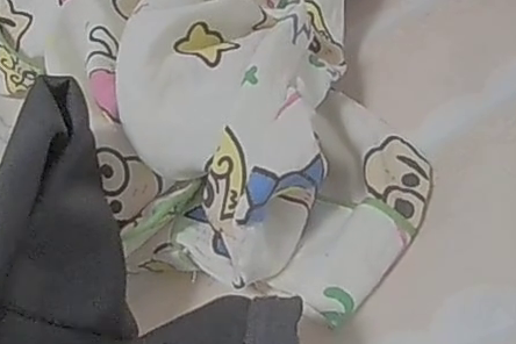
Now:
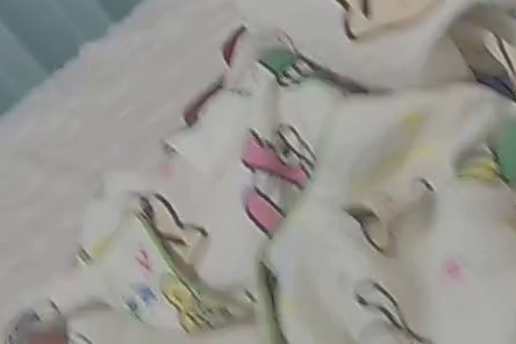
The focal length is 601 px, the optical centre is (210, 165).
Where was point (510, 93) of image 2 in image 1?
out of view
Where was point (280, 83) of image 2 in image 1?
out of view
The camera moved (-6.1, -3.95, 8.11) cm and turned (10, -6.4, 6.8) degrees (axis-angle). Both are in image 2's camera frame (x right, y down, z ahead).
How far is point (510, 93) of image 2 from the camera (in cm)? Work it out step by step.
Match in image 1: out of view, so can't triangulate
Estimated depth ≈ 18.0 cm
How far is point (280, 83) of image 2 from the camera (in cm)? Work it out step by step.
Match in image 1: out of view, so can't triangulate
Estimated depth ≈ 23.4 cm
